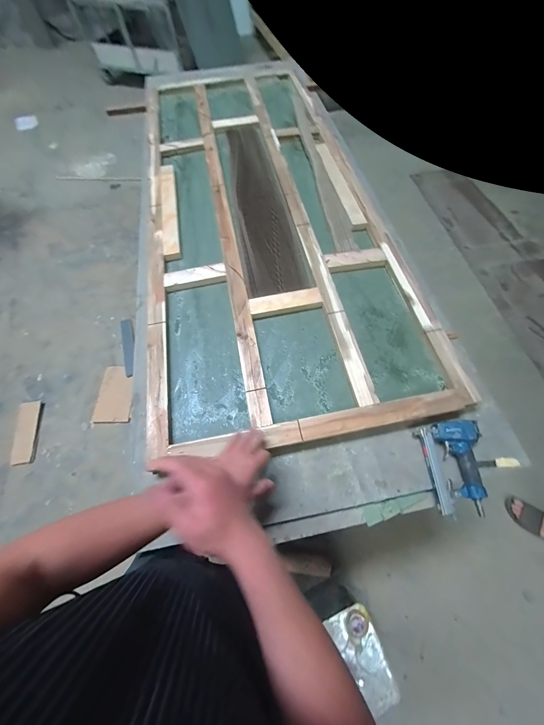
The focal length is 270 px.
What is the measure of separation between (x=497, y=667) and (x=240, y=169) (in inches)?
90.81

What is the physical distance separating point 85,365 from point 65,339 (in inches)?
8.77

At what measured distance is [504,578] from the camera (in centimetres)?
120.4

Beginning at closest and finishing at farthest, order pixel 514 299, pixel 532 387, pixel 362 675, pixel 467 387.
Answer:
pixel 467 387, pixel 362 675, pixel 532 387, pixel 514 299

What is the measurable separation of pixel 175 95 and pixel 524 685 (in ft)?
10.266

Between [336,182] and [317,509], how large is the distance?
1.166 m

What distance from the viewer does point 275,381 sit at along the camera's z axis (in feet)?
2.363

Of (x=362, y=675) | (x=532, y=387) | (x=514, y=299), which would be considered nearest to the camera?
(x=362, y=675)

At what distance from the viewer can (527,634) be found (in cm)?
111.6

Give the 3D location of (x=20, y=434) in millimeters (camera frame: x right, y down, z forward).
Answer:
(-1372, 391, 1475)

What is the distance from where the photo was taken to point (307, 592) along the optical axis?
41.75 inches

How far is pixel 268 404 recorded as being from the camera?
673 mm

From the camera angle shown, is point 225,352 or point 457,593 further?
point 457,593

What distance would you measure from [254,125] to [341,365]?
126.6 cm

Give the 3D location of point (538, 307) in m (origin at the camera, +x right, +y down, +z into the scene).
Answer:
(1.793, -0.368, 1.813)

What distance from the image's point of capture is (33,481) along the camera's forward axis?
1431mm

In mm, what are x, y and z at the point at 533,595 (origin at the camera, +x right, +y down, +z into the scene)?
(1104, 984, 1139)

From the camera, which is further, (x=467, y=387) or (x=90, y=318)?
(x=90, y=318)

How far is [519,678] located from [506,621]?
0.170 m

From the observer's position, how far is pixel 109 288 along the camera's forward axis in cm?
186.9

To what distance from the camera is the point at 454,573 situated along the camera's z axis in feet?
4.186

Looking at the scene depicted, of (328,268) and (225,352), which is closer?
(225,352)

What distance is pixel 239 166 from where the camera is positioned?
3.719 feet
